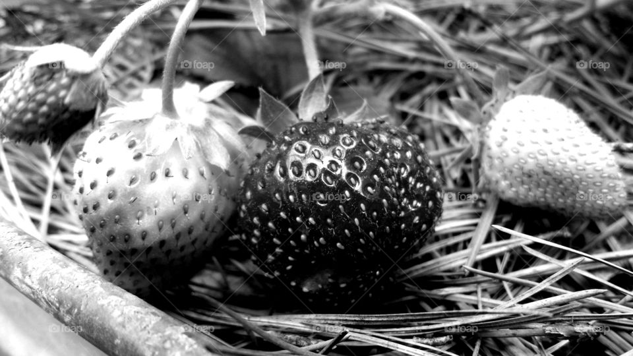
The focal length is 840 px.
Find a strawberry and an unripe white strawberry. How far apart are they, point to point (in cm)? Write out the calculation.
Strawberry: at (337, 207), depth ≈ 10.5 cm
Unripe white strawberry: at (551, 159), depth ≈ 11.7 cm
Offset in the image plane ≈ 3.1 cm
Depth offset = 11.7 - 10.5 = 1.2 cm
Total distance = √(offset in the image plane² + depth offset²) = √(3.1² + 1.2²) = 3.3 cm
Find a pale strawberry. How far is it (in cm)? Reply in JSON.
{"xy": [156, 191], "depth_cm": 10.6}
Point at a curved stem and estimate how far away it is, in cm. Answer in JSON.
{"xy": [438, 44], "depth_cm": 13.2}
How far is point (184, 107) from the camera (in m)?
0.114
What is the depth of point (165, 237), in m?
0.108
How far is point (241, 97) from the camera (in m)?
0.141
